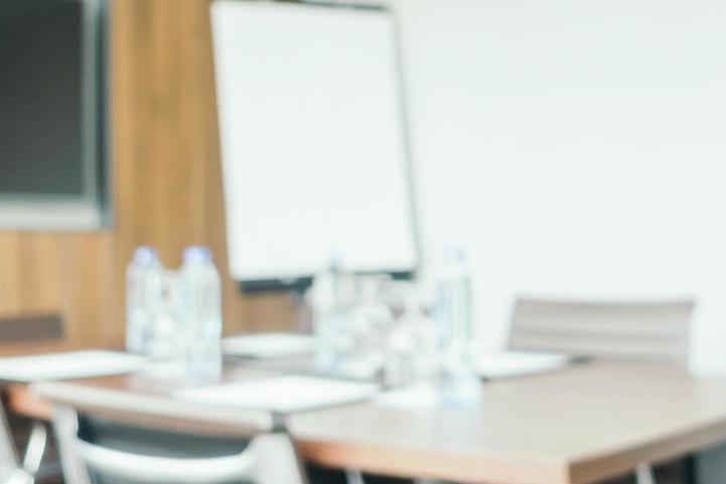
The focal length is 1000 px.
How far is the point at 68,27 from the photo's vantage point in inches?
165

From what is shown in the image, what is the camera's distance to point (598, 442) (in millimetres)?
1434

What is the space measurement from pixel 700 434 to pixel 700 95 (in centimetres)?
208

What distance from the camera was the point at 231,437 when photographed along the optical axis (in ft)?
4.42

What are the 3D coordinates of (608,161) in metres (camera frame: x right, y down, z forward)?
(0.93, -0.30, 3.69)

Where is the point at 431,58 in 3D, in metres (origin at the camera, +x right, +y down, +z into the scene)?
(0.31, -0.81, 4.40)

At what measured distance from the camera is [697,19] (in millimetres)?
3409

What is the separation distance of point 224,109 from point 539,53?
131 centimetres

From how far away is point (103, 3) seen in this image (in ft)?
14.1

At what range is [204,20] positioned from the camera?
4603mm

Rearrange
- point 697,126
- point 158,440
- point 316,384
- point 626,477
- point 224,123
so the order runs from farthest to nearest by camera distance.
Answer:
point 224,123, point 697,126, point 626,477, point 316,384, point 158,440

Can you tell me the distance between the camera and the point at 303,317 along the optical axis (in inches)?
145

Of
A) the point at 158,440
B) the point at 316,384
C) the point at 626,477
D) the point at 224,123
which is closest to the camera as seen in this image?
the point at 158,440

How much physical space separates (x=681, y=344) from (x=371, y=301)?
82 cm

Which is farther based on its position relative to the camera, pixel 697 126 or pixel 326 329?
pixel 697 126

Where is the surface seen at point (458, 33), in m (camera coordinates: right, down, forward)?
(0.42, -0.90, 4.28)

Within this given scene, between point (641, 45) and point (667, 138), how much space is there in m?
0.37

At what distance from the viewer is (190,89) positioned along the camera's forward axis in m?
4.54

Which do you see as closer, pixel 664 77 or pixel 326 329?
pixel 326 329

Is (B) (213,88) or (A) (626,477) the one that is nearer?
(A) (626,477)

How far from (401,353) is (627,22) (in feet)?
6.49

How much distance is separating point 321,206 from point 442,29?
3.09 ft

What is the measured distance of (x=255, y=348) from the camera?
2.90 meters
